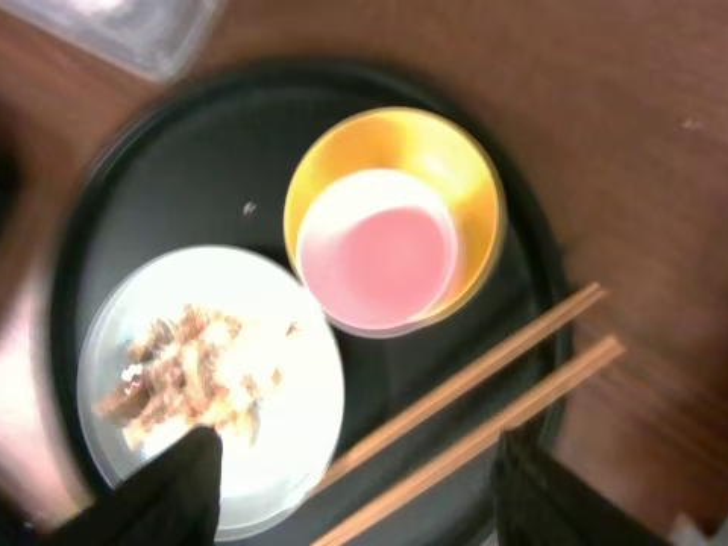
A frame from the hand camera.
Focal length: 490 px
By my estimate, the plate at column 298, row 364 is 32.4 cm from the camera.
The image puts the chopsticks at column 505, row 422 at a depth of 29.8 cm.
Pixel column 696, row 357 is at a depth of 28.4 cm.
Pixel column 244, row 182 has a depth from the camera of 34.5 cm.
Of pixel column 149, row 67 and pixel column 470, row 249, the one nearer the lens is pixel column 470, row 249.
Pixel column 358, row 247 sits 24.6 cm from the camera.
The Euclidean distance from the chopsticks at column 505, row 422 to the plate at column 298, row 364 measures 13.5 cm.
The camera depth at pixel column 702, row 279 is 28.6 cm.
